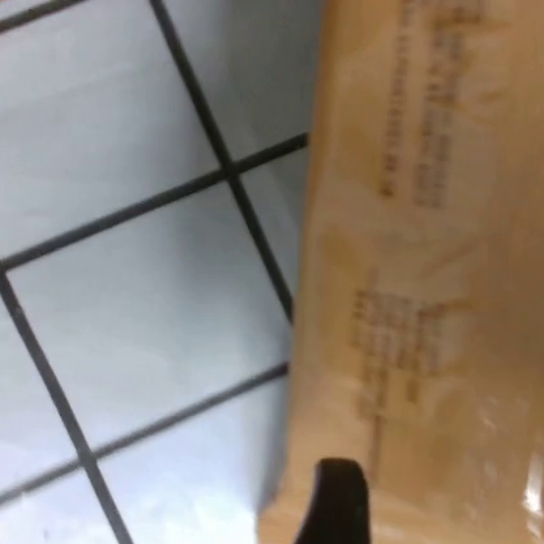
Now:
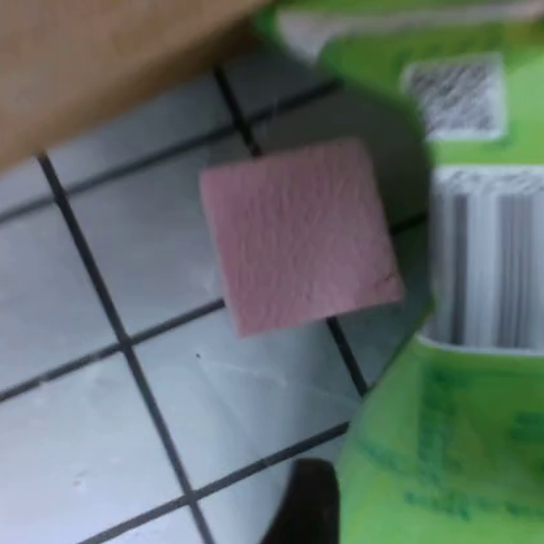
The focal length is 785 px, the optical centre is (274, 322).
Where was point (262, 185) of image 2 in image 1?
out of view
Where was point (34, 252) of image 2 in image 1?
out of view
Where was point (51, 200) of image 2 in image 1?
out of view
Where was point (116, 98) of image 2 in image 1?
out of view
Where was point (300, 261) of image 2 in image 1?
out of view
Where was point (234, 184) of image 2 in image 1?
out of view
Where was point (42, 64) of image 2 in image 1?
out of view
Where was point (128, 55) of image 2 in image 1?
out of view
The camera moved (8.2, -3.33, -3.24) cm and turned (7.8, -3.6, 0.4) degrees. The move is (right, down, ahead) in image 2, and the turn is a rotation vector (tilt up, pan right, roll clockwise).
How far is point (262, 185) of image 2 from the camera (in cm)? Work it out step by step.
In image 1: out of view, so can't triangulate
Estimated depth ≈ 16.6 cm
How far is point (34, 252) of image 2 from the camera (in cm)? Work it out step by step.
In image 1: out of view, so can't triangulate
Estimated depth ≈ 19.3 cm
